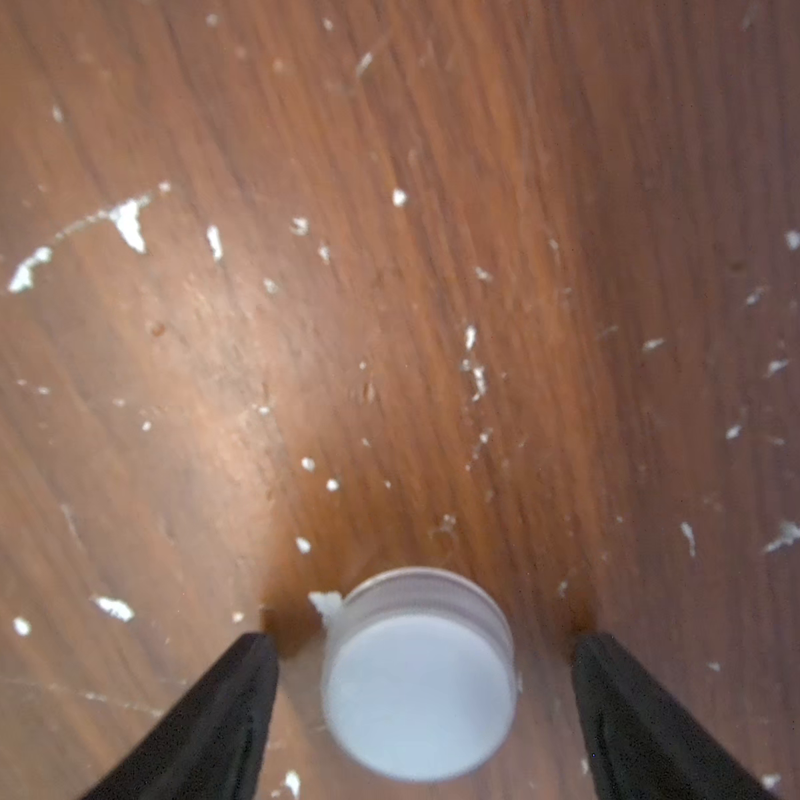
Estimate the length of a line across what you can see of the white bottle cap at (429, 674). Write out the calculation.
Physical span: about 3.8 cm
Endpoints: (323, 674), (515, 674)
Span in pixels = 515 - 323 = 192 px
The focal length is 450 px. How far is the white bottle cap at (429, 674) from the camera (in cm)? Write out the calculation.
Distance = focal length * physical span / span in pixels = 450 * 3.8 / 192 = 8.9 cm
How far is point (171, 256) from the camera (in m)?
0.08
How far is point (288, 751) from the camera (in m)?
0.10
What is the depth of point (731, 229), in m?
0.08
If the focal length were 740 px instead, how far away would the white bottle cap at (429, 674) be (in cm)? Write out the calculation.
Distance = focal length * physical span / span in pixels = 740 * 3.8 / 192 = 14.6 cm
